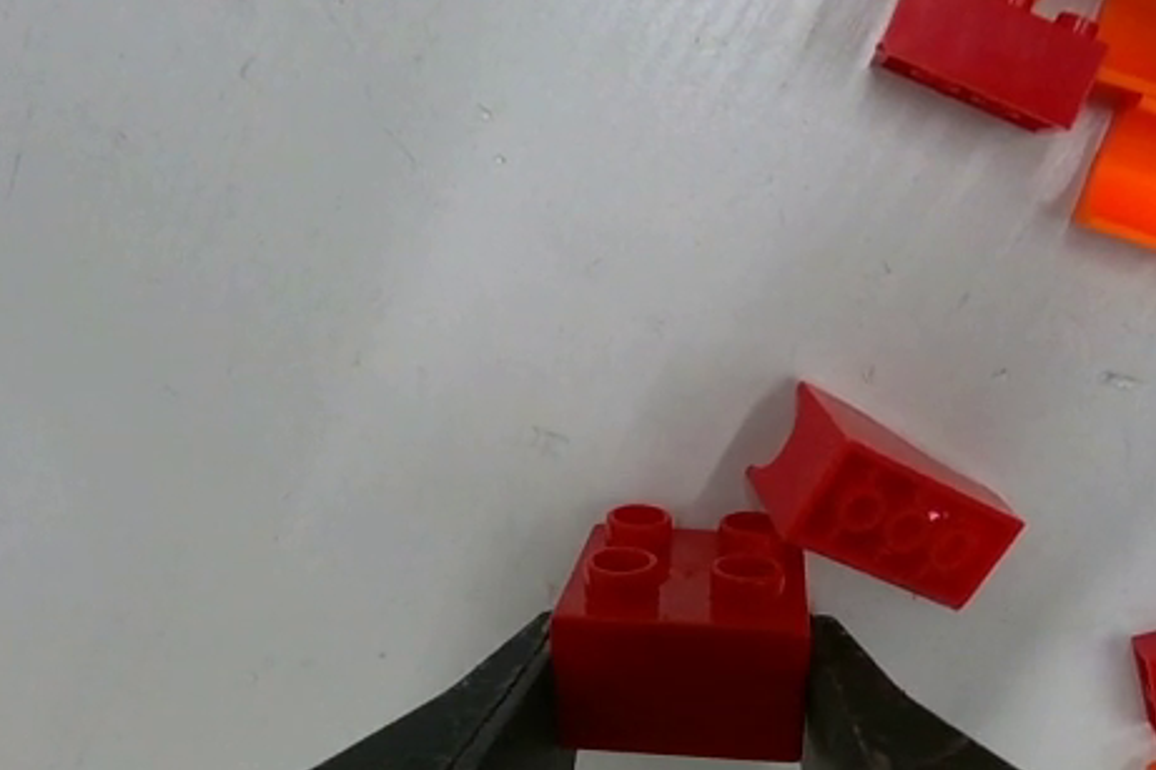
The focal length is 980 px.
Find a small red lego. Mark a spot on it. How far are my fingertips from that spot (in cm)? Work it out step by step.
Where the fingertips would meet: pixel (683, 635), depth ≈ 14.9 cm
Small red lego: pixel (961, 38), depth ≈ 10.9 cm
Forward = object depth - fingertip depth = 10.9 - 14.9 = -4.0 cm
Right of the fingertips ≈ 3.3 cm
Down from the fingertips ≈ -7.1 cm
Total distance = sqrt(forward^2 + right^2 + down^2) = sqrt((-4.0)^2 + 3.3^2 + (-7.1)^2) = 8.8 cm
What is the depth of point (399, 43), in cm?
12.6
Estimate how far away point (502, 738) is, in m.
0.101
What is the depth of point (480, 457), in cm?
14.5
